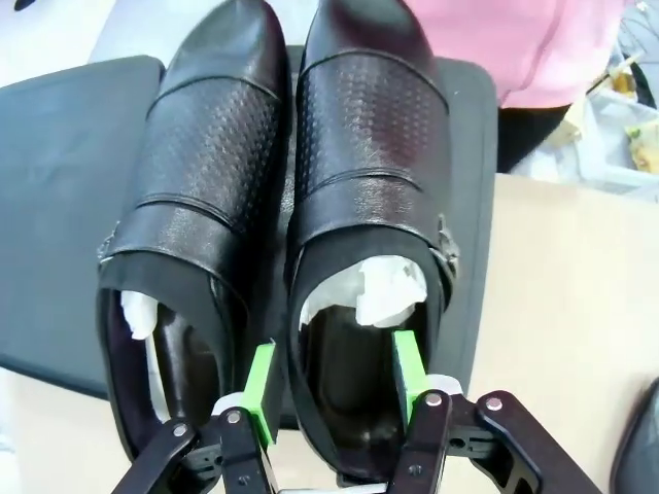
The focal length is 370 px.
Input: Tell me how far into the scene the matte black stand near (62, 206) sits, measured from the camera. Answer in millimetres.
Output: 223 mm.
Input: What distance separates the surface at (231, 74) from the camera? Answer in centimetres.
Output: 17.0 cm.
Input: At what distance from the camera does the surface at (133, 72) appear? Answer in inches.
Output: 8.2 in.
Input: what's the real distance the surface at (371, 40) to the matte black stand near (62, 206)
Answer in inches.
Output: 9.3 in.
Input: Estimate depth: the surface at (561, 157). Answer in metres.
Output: 1.310 m.
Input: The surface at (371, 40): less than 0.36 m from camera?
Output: Yes.
